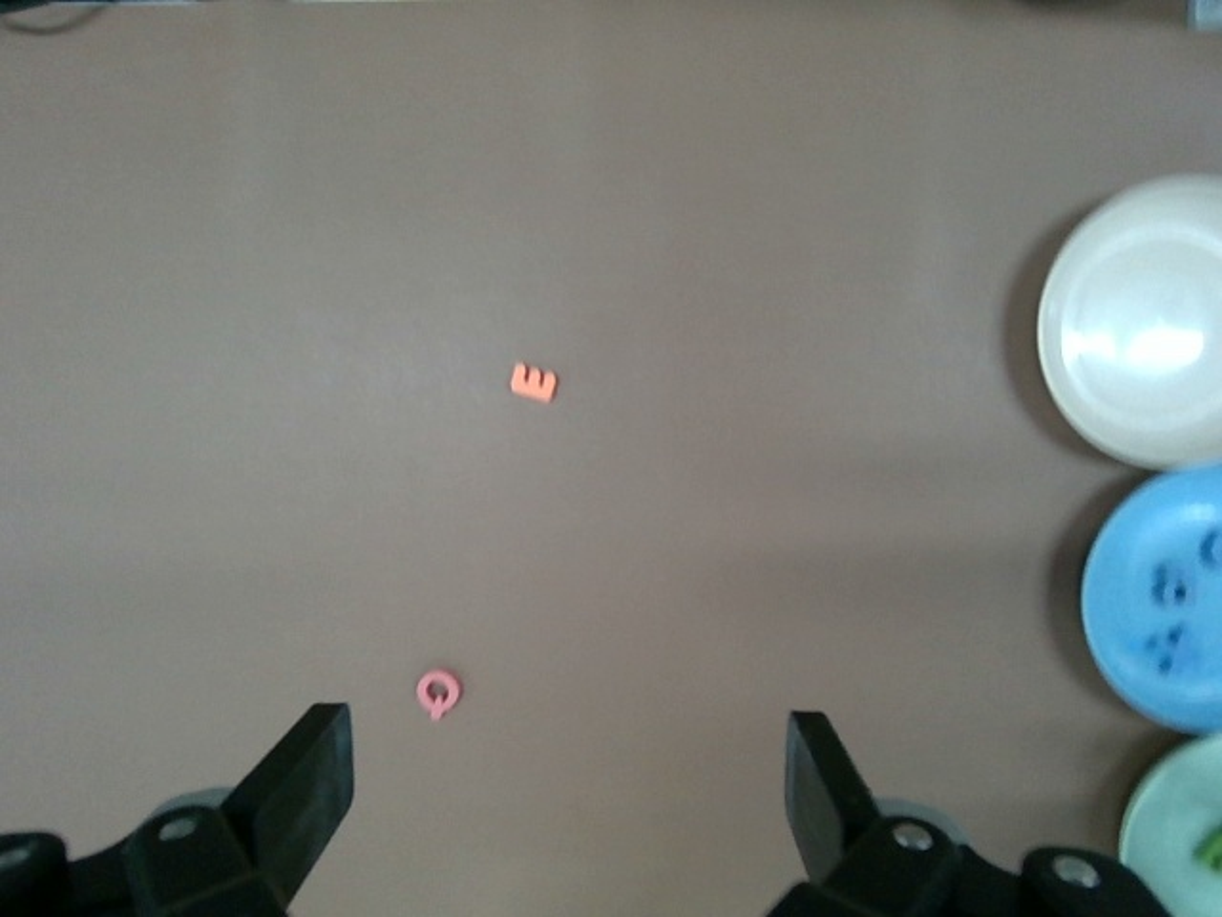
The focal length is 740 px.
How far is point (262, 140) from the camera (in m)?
0.561
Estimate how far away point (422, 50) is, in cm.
55.1
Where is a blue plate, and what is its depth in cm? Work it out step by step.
Pixel: (1152, 583)
Edge pixels: (1152, 482), (1152, 717)
Apparent span = 717 - 482 = 235 px
Physical span ≈ 17.2 cm
Depth = focal length · physical span / apparent span = 740 · 17.2 / 235 = 54.2 cm
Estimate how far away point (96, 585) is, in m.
0.593
